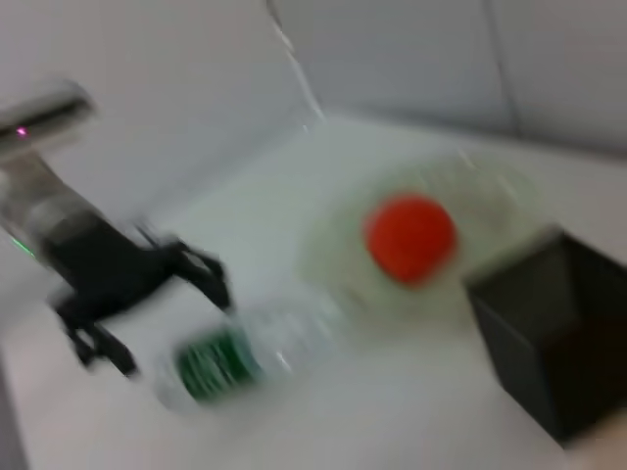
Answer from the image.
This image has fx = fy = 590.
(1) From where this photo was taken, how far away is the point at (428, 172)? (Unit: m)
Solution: 0.731m.
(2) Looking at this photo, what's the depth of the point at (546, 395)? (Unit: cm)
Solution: 34.9cm.
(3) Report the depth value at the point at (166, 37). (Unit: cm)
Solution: 86.7cm.
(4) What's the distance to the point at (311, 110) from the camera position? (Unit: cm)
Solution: 101.3cm.
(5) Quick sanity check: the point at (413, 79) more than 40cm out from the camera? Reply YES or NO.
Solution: YES.
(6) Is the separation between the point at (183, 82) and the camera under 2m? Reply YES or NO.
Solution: YES.
